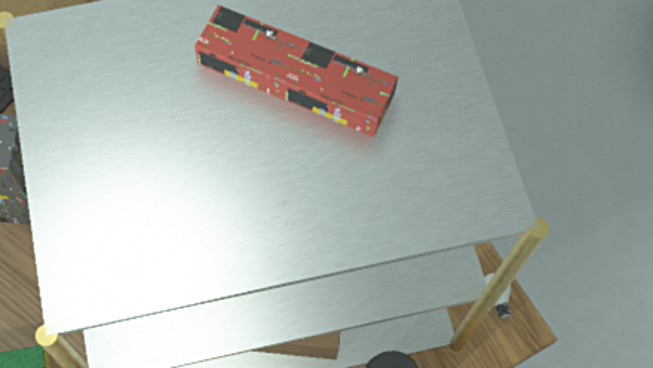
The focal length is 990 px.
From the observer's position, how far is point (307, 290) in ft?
3.41

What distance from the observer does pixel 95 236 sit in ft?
2.72

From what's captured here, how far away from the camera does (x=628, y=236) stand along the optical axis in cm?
207.5

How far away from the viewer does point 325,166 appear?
2.829 ft

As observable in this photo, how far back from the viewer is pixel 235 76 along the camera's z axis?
2.898 feet

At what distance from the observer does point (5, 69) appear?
1.35 m

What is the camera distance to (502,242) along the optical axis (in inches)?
81.03
